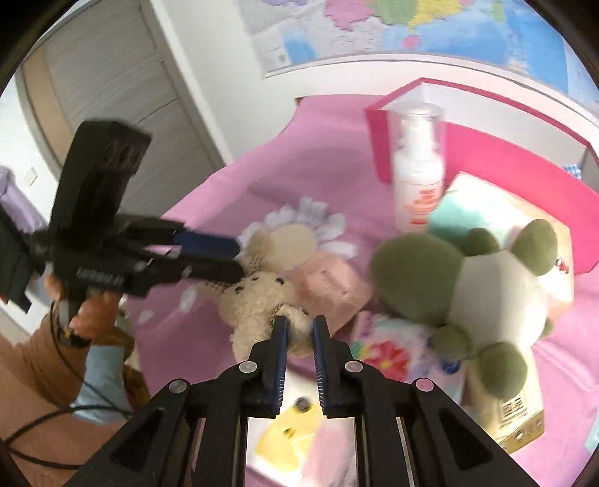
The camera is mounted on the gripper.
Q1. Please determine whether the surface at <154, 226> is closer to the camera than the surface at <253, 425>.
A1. no

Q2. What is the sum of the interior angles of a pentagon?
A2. The interior angles of a pentagon add up to 540 degrees.

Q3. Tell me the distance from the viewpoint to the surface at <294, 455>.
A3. about 0.101m

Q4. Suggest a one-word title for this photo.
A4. Grippers

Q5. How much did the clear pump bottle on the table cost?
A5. I can't tell what the bottle cost from a photo.

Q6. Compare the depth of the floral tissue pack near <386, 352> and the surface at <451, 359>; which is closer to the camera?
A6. the surface at <451, 359>

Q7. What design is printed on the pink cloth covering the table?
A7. It has a flower design with white petals.

